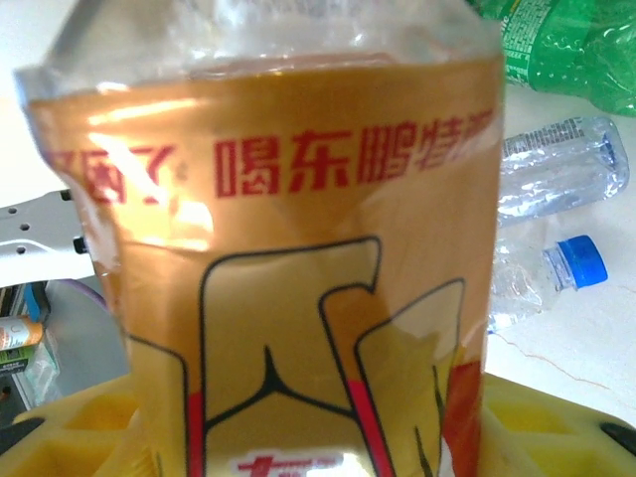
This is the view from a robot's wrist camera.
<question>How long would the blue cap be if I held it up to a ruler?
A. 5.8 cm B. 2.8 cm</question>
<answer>B</answer>
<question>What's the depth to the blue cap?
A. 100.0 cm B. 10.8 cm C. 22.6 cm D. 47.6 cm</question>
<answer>C</answer>
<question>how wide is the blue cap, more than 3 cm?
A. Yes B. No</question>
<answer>B</answer>
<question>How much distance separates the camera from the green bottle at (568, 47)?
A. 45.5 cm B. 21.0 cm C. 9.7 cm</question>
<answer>B</answer>
